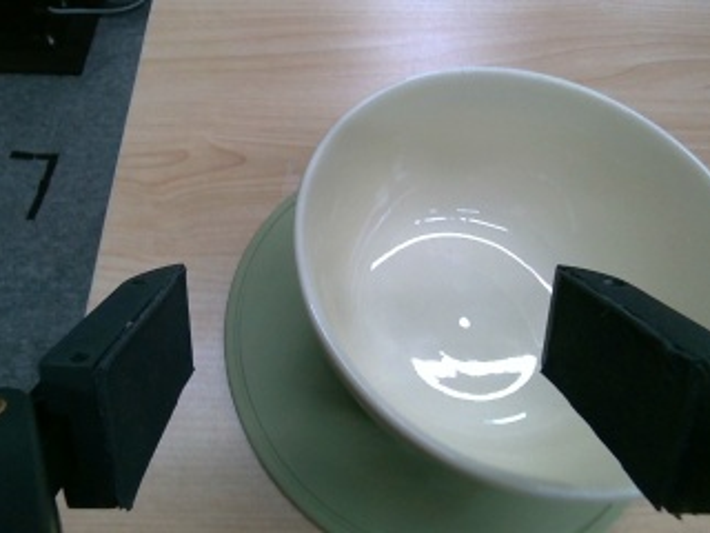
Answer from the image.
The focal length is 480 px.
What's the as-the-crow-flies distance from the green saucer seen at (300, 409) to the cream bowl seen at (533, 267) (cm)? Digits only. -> 10.0
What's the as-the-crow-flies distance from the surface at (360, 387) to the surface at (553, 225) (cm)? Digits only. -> 11.1
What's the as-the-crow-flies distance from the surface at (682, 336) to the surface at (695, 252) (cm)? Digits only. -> 9.6
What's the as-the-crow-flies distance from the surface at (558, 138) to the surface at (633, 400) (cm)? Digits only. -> 11.0
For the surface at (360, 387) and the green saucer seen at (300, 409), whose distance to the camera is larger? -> green saucer seen at (300, 409)
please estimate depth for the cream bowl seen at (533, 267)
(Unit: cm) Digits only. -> 18.5
